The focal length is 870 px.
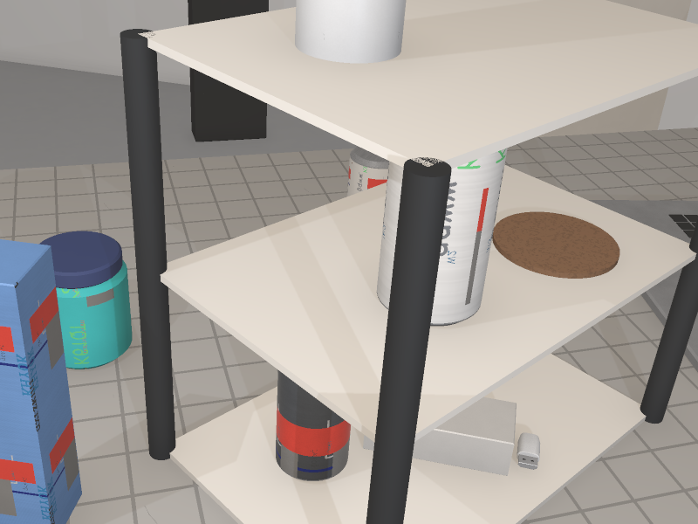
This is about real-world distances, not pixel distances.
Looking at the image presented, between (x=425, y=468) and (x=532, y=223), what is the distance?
197mm

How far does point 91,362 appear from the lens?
70.8cm

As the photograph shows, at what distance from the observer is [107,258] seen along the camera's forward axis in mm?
689

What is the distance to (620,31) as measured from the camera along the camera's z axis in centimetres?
55.4

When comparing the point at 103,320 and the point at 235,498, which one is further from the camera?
the point at 103,320

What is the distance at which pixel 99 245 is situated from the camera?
0.70 m

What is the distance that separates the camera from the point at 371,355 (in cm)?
49.5

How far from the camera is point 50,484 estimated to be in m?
0.54

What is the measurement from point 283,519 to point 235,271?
171 mm

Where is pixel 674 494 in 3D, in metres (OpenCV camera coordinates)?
(0.238, 0.171, 0.636)

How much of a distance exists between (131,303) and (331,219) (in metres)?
0.26

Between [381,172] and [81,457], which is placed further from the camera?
[381,172]

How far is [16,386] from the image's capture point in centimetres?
49.6

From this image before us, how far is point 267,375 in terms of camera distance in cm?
72.6

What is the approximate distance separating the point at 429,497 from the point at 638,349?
0.29 metres

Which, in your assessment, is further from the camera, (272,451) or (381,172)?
(381,172)

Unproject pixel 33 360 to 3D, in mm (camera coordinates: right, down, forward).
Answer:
(-180, 56, 494)

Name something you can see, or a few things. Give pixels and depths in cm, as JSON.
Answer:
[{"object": "plug", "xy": [528, 451], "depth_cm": 64.4}, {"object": "coaster", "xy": [556, 244], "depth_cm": 61.5}, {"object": "jar", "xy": [91, 298], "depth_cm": 67.9}]
